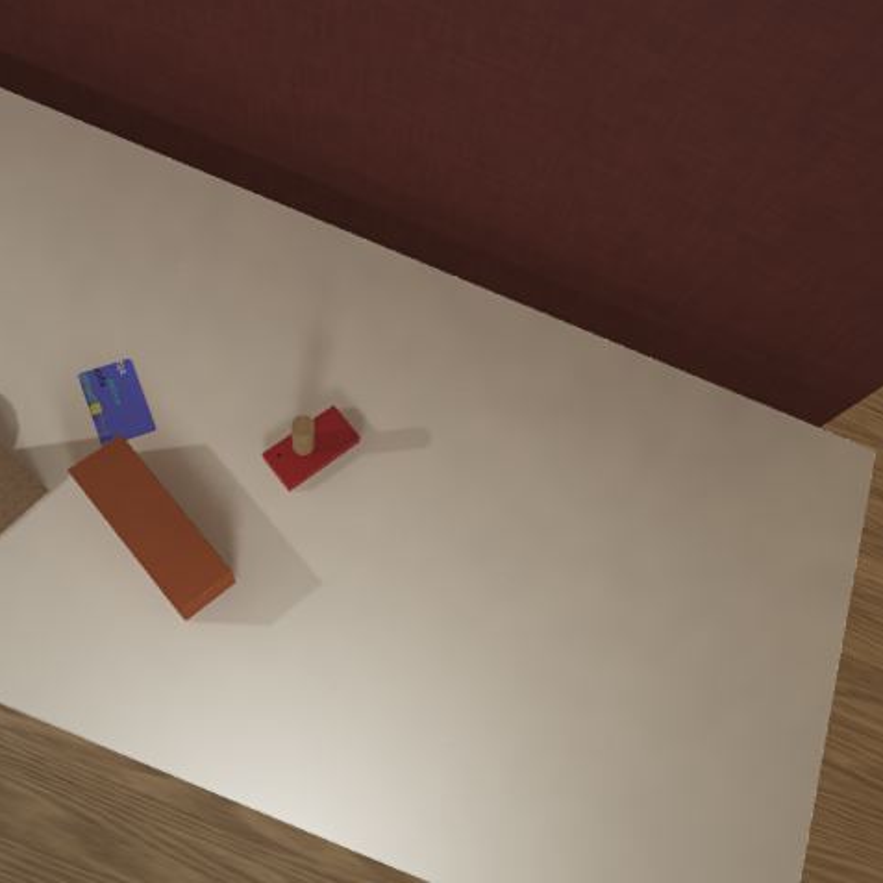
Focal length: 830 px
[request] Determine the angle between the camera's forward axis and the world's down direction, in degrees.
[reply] Approx. 23 degrees.
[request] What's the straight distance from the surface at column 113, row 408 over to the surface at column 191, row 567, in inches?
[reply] Approx. 8 inches.
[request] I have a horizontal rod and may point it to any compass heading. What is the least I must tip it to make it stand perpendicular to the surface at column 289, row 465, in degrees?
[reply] Approx. 88 degrees.
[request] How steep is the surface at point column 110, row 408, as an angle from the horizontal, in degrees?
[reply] Approx. 0 degrees.
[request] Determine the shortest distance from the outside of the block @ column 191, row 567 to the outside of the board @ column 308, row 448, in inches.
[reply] Approx. 4 inches.
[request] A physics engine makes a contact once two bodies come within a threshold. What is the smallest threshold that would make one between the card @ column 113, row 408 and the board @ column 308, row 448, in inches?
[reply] Approx. 4 inches.
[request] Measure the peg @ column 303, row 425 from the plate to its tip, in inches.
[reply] Approx. 2 inches.
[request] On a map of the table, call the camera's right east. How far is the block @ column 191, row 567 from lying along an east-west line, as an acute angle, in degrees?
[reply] Approx. 48 degrees.
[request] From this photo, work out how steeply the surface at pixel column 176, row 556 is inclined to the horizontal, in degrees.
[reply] Approx. 0 degrees.
